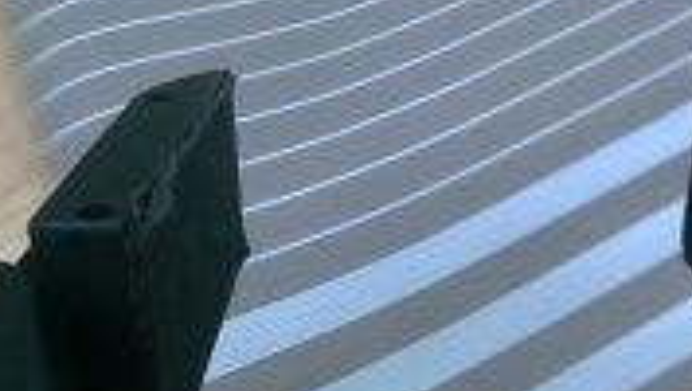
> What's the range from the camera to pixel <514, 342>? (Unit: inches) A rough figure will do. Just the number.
8
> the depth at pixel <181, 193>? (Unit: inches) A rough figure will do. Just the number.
4
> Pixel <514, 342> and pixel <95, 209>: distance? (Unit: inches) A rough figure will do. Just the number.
6
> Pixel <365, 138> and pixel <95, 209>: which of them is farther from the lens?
pixel <365, 138>
